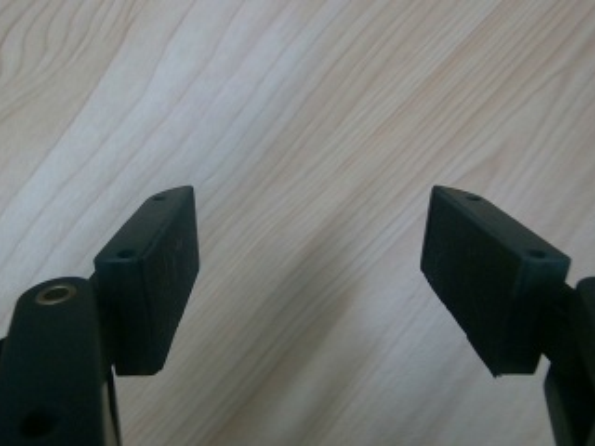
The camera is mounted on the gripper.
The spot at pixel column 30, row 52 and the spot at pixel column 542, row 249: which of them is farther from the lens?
The spot at pixel column 30, row 52.
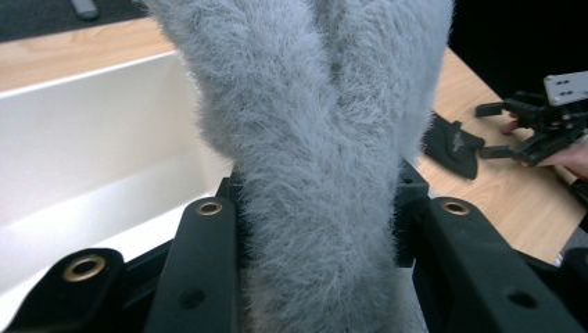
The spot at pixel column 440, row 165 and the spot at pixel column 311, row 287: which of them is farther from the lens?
The spot at pixel column 440, row 165.
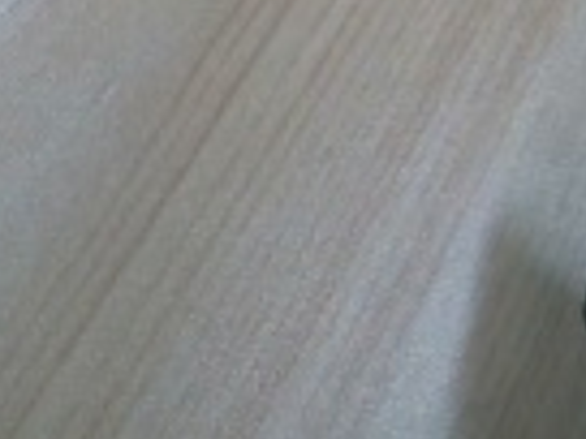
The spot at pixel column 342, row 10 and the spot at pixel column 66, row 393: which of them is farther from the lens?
The spot at pixel column 342, row 10.
